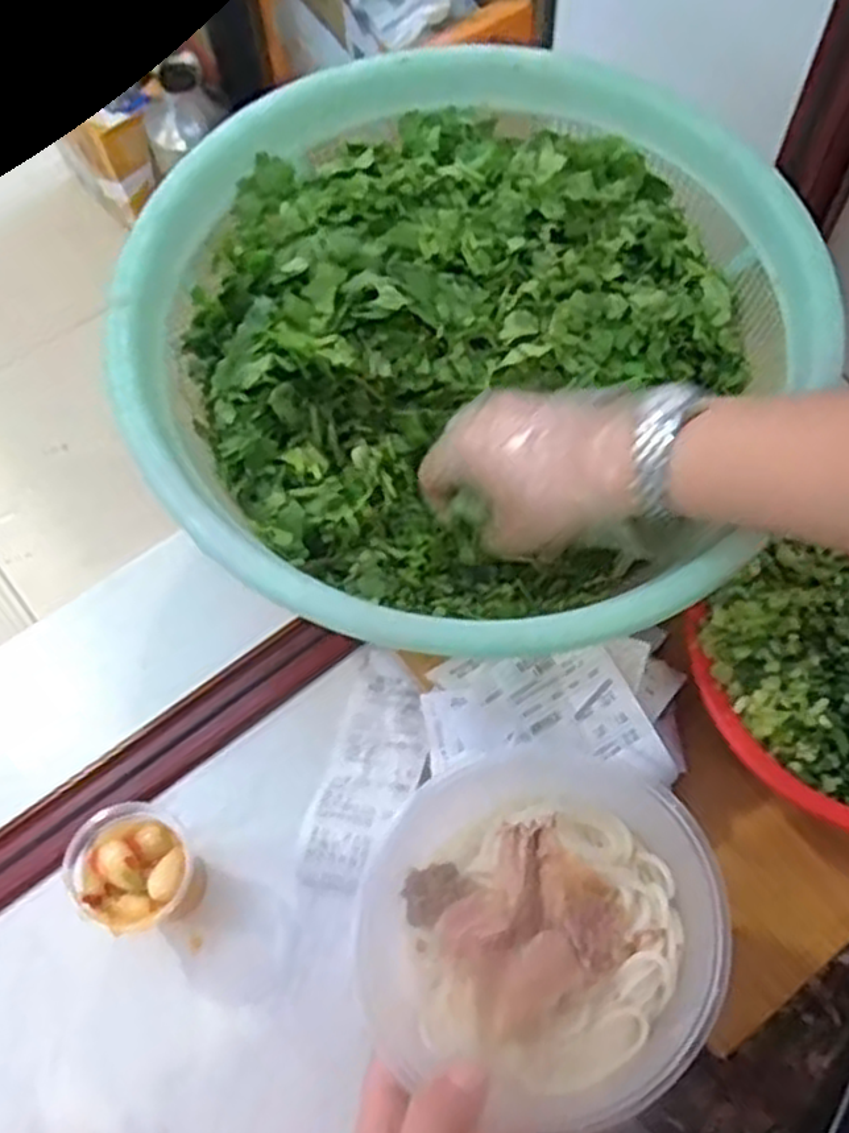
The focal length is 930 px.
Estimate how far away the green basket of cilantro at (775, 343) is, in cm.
50.8
